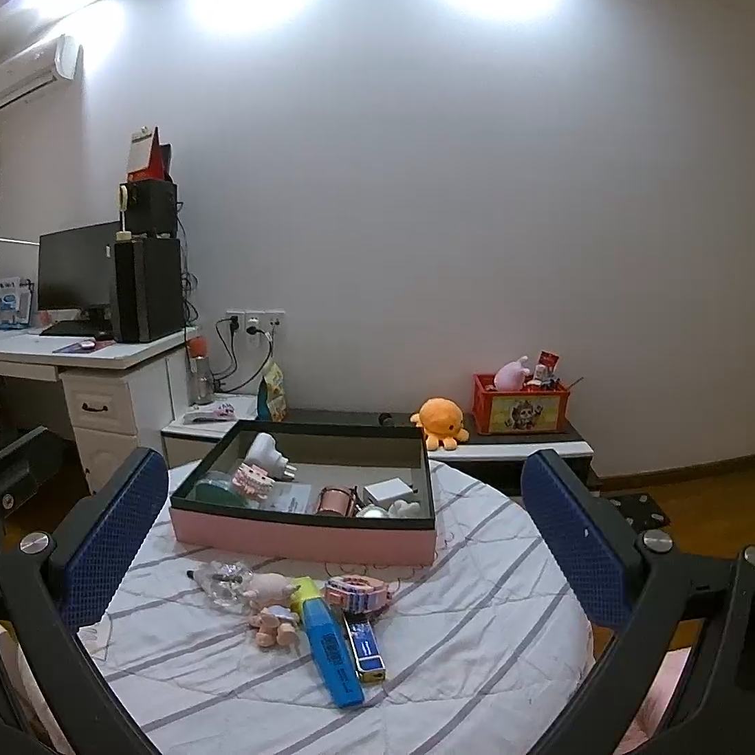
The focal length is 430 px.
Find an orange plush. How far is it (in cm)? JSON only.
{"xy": [440, 419], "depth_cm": 129.9}
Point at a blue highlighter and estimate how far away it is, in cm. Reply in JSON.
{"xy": [332, 651], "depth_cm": 25.1}
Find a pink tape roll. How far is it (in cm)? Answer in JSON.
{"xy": [356, 594], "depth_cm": 30.0}
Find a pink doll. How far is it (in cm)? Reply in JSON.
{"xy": [276, 613], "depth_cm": 28.9}
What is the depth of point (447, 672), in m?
0.236
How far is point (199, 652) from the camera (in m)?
0.255
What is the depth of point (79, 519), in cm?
7.3
